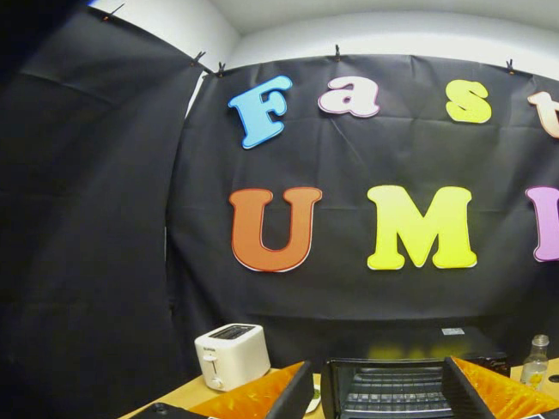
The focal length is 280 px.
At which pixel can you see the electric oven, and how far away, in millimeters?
[391, 391], 429 millimeters

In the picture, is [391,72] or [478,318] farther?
[391,72]

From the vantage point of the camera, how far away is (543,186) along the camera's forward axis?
58.7cm

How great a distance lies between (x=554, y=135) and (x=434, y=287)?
0.835 meters

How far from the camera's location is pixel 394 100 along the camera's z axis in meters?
0.877

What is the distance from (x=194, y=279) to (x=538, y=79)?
170.2cm

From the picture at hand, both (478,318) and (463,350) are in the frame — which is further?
(478,318)

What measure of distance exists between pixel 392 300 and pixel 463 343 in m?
0.318

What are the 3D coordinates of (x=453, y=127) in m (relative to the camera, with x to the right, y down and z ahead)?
(0.573, -0.356, 0.785)

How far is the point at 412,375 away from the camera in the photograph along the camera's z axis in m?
0.481

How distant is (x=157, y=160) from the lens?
867 mm

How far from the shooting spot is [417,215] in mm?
741

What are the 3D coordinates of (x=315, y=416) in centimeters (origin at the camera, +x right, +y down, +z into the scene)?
(2.8, 48.2, 42.0)

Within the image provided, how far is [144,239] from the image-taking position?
814 millimetres

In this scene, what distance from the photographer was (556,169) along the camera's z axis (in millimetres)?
572

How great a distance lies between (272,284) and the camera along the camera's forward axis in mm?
817

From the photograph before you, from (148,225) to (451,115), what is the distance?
1.115 metres

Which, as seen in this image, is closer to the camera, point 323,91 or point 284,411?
point 284,411
